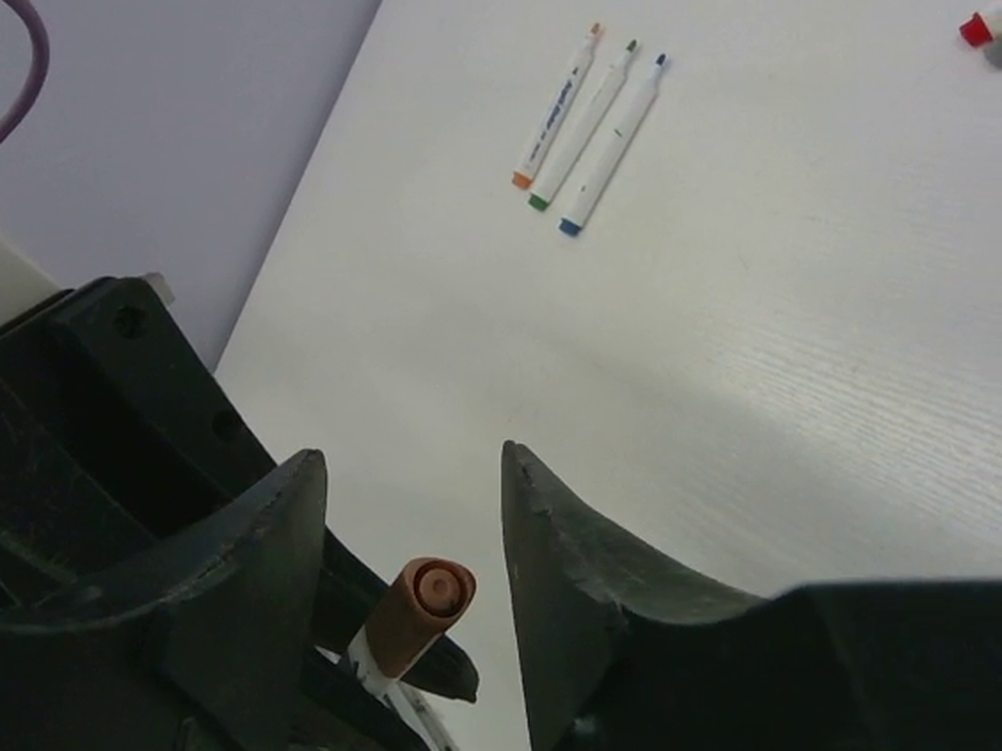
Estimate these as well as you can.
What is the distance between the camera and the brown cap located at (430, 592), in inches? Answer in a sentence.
The distance from the camera to the brown cap located at (430, 592) is 5.0 in.
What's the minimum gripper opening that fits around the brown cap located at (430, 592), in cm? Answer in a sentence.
The estimated width of the brown cap located at (430, 592) is 1.2 cm.
